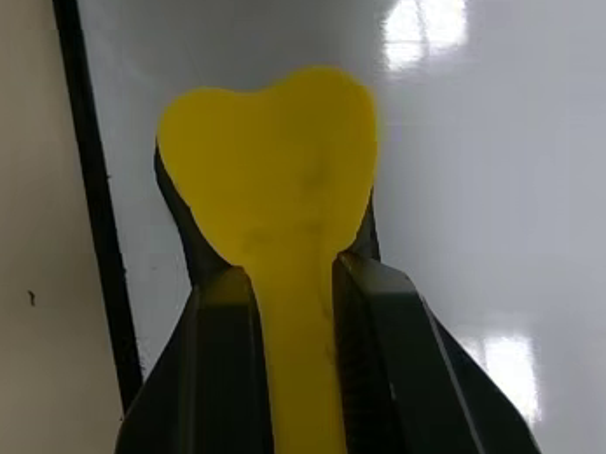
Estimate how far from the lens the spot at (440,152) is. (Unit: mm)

128 millimetres

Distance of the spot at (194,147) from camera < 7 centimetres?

no

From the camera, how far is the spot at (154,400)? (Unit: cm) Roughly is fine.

7 centimetres

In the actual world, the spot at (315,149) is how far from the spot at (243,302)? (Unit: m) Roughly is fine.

0.03 metres

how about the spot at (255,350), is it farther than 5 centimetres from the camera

yes

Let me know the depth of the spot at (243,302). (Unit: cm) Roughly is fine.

8 centimetres

